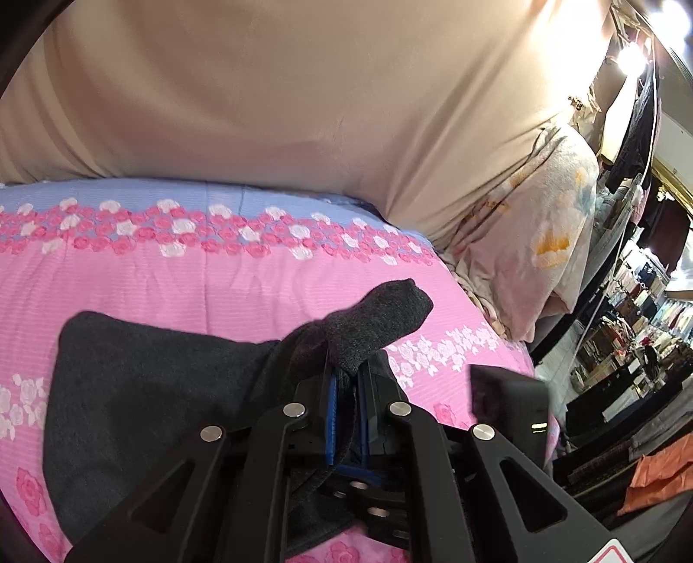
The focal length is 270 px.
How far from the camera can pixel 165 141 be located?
300mm

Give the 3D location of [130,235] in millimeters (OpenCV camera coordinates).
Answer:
(-291, -75, 273)

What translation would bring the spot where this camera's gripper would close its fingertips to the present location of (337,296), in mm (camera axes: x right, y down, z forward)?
(-10, -27, 246)

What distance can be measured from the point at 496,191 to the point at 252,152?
603mm

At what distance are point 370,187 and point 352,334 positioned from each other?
53.2 centimetres

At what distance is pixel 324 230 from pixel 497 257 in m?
0.455

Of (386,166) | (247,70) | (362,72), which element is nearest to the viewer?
(247,70)

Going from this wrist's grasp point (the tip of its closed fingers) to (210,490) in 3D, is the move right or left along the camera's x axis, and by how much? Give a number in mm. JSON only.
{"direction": "left", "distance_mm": 34}

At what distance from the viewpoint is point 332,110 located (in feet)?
1.183

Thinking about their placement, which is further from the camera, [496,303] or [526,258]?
[496,303]

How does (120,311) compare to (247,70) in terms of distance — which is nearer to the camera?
(120,311)

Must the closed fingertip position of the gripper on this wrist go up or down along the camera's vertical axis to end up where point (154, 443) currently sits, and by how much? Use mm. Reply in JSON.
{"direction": "down", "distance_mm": 61}

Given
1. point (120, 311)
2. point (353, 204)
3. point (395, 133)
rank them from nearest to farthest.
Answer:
point (120, 311), point (395, 133), point (353, 204)

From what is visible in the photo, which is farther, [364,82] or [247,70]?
[364,82]

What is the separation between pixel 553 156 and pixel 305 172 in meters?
0.618

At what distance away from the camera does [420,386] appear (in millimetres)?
317

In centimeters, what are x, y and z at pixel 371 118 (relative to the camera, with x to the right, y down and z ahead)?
(4.7, -30.4, 40.0)

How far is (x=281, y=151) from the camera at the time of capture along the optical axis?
0.405m

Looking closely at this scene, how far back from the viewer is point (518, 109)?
1.445 feet

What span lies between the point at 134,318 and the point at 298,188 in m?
0.417

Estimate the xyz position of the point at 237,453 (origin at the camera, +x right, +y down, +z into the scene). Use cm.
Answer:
(-3.2, 4.8, 6.5)

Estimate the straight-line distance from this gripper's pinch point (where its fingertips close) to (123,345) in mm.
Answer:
167

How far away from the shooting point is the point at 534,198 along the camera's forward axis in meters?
0.512

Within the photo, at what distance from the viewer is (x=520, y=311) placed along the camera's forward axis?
602mm

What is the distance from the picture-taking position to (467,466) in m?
0.062

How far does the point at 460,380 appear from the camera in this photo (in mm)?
359

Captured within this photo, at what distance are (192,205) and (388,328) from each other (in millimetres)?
401
